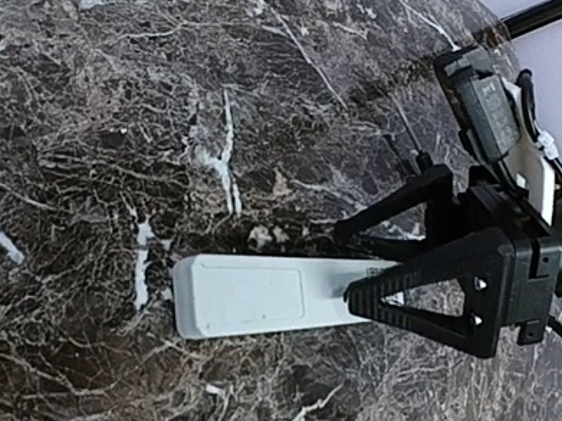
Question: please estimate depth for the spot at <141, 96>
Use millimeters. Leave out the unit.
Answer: 229

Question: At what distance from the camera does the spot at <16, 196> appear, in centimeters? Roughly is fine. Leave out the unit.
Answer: 18

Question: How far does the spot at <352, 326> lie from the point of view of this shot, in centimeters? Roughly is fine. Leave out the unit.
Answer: 29

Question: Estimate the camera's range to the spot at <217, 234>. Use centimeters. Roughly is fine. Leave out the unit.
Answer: 24

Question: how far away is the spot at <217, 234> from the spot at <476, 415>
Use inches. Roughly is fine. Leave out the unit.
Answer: 11

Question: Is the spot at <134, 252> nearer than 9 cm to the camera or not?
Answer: No

